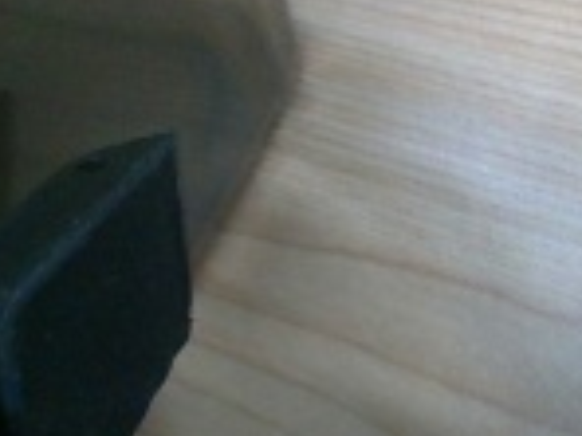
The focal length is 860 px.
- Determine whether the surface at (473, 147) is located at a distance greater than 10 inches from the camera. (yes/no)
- No
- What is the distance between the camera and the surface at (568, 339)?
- Looks like 5 inches.
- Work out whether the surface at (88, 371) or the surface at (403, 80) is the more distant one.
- The surface at (403, 80) is further away.
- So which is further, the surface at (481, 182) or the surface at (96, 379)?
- The surface at (481, 182) sits farther back.
